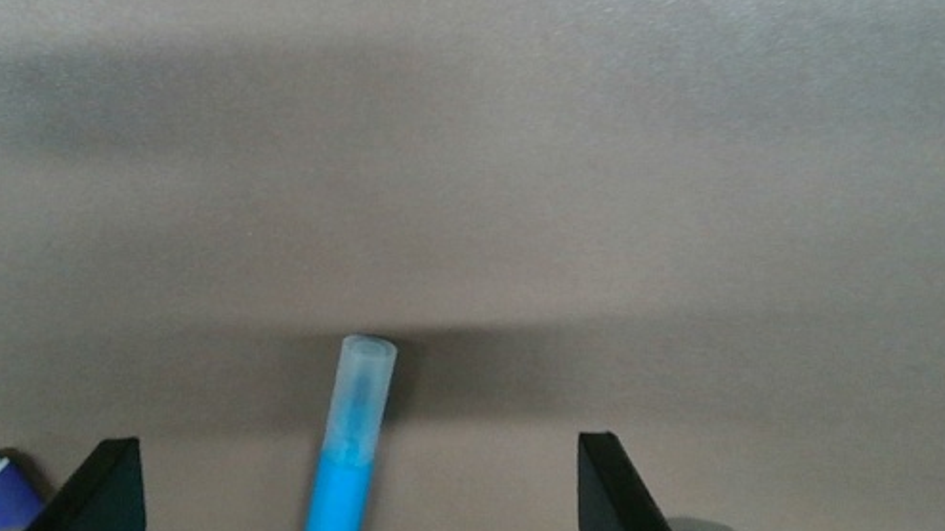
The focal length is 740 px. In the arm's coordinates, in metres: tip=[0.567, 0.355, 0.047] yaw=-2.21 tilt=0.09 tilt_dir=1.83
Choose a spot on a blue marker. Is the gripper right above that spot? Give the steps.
Blue marker: pixel (363, 367)
Going straight down, the gripper lands at: (378, 362)
Offset right in the picture ~ -0.004 m
Offset up in the picture ~ -0.001 m
Picture right, in the arm's axes = (cos(yaw), sin(yaw)) = (cos(-2.21), sin(-2.21)) = (-0.597, -0.803)
Picture up, in the arm's axes = (-sin(yaw), cos(yaw)) = (0.803, -0.597)
Move = offset right * picture right + offset up * picture up = -0.004 * (-0.597, -0.803) + (-0.001) * (0.803, -0.597) = (0.002, 0.004) m
Target = tip + move = (0.567, 0.355) + (0.002, 0.004) = (0.569, 0.359) m
Length of the move = sqrt(0.002**2 + 0.004**2) = 0.004 m
Lined up (within 0.02 m)? 0.004 < 0.02, so yes
